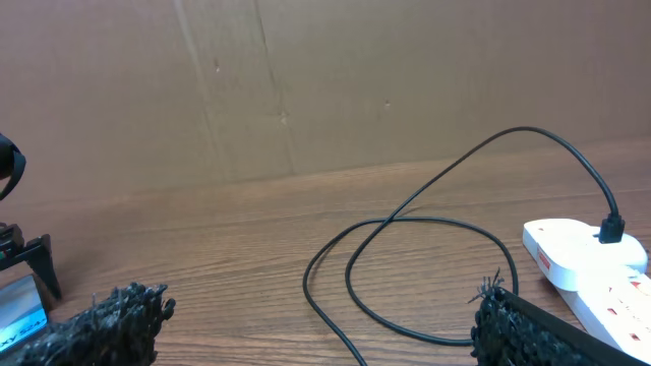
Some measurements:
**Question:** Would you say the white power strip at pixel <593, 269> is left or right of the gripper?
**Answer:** Right

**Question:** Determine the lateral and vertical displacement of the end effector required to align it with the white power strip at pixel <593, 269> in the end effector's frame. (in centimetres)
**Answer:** 21.3 centimetres to the right, 10.0 centimetres down

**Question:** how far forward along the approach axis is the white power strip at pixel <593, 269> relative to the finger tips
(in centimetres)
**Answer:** 13.6 centimetres

